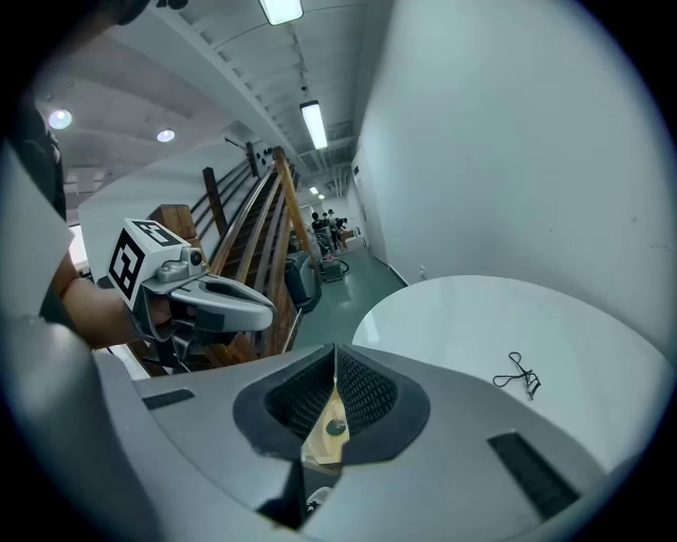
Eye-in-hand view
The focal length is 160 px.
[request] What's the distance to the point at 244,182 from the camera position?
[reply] 3424 mm.
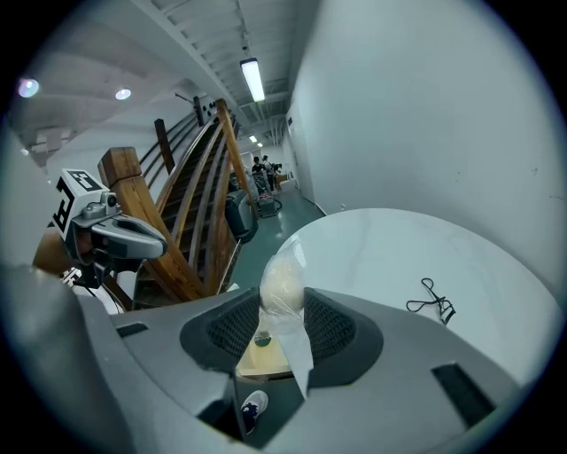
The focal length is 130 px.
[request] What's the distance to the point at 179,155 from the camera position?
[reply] 2402 mm.
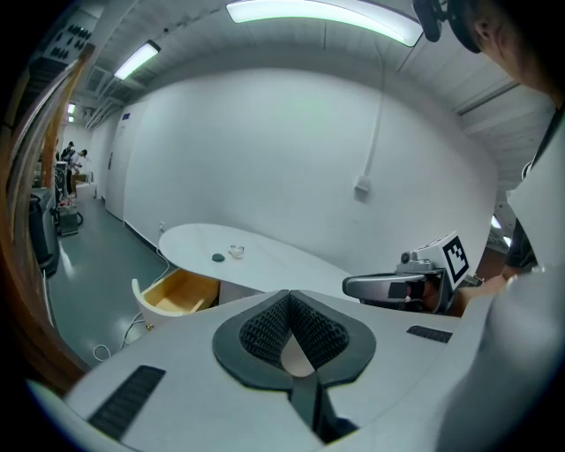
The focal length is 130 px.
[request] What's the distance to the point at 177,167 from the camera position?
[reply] 1045 mm.
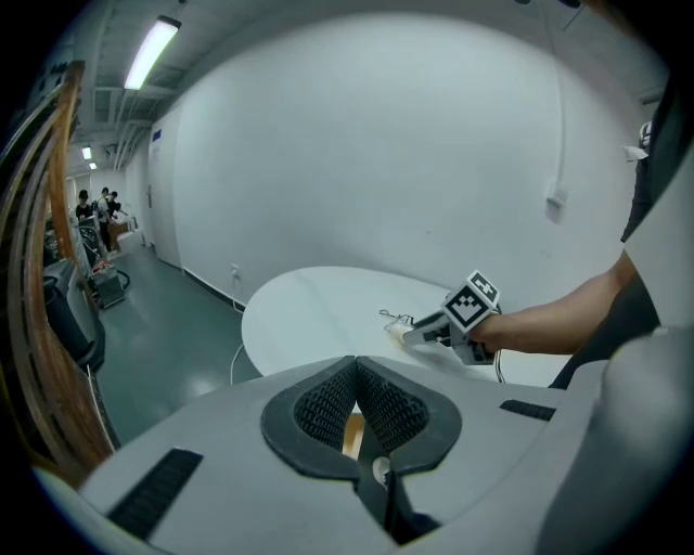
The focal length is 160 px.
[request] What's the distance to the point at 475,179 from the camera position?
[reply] 502 mm.
